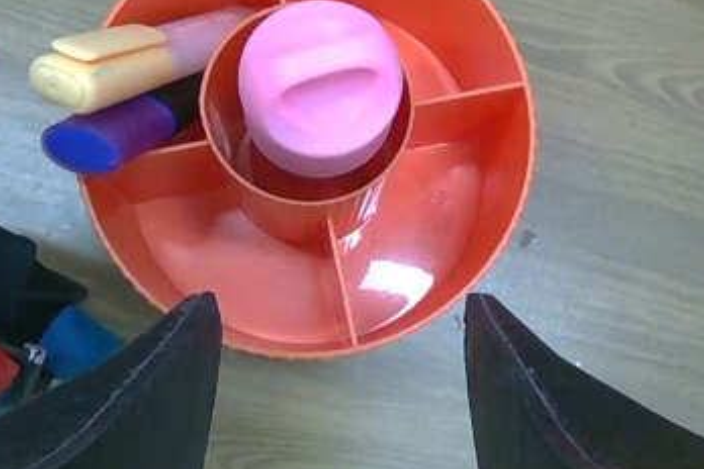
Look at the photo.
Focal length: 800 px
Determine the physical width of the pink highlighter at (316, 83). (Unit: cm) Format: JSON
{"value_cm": 4.1}
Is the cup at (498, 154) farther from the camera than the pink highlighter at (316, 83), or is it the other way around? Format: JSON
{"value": "cup"}
